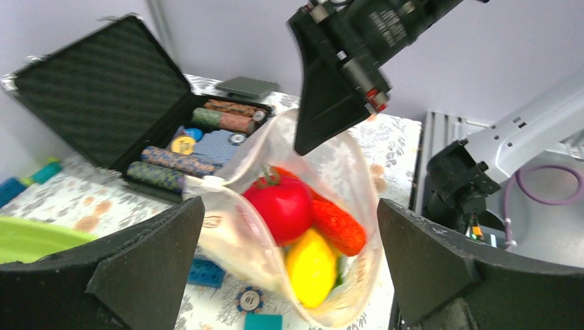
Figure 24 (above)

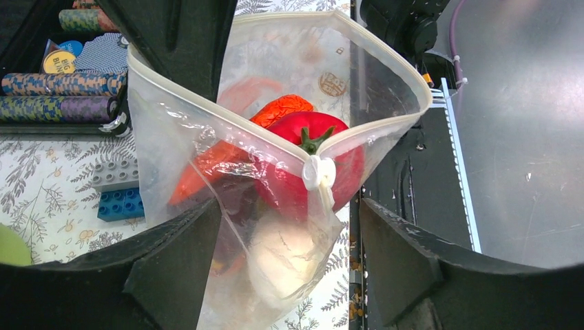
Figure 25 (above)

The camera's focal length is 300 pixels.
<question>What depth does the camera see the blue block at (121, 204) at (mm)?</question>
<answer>Roughly 357 mm</answer>
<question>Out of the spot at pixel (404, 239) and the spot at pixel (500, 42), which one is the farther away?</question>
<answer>The spot at pixel (500, 42)</answer>
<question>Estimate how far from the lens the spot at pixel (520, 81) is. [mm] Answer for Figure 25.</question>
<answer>Roughly 430 mm</answer>
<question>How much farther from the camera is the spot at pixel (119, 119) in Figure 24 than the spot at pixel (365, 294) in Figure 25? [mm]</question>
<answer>263 mm</answer>
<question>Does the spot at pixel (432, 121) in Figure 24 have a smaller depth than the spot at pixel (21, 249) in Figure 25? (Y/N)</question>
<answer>N</answer>
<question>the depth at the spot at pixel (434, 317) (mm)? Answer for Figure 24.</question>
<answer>Roughly 90 mm</answer>
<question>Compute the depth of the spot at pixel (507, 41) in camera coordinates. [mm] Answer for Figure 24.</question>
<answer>Roughly 571 mm</answer>
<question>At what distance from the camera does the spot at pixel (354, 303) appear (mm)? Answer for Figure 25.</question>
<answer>Roughly 313 mm</answer>
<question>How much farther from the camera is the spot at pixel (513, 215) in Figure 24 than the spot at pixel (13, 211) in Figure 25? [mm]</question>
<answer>128 mm</answer>
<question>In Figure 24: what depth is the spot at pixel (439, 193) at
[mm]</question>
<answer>Roughly 423 mm</answer>
